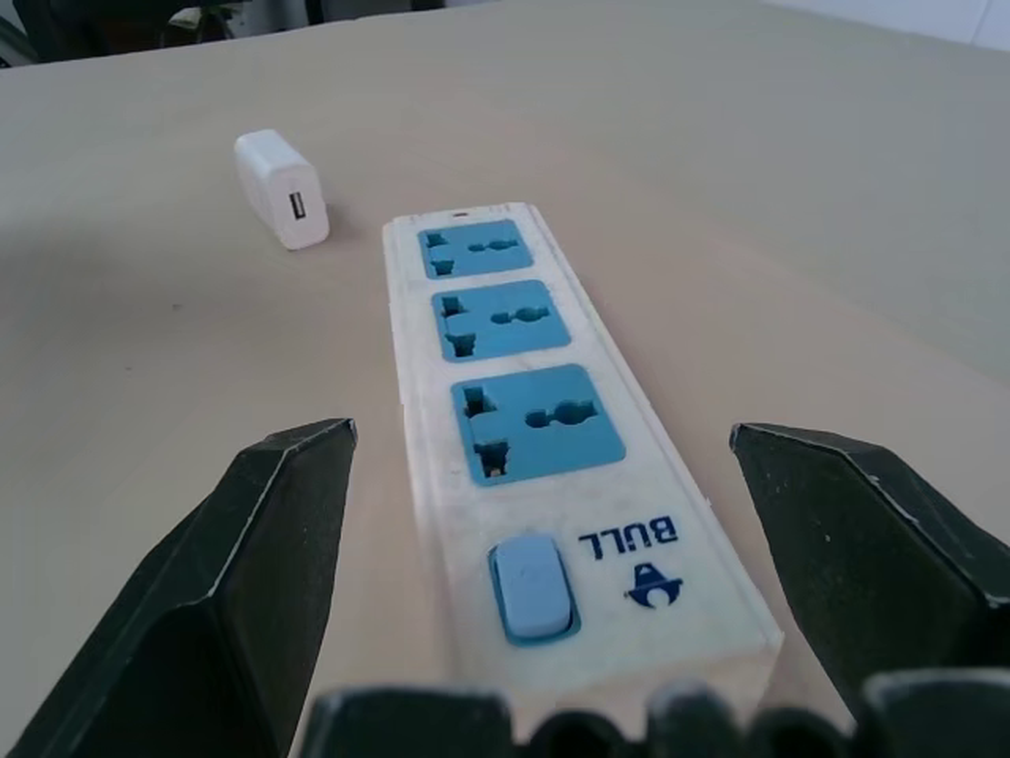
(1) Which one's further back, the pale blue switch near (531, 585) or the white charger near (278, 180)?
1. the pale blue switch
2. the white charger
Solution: 2. the white charger
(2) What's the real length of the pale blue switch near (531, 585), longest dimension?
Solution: 1.8 centimetres
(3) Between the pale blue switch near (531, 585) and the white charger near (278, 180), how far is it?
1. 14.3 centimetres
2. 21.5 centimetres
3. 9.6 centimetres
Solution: 2. 21.5 centimetres
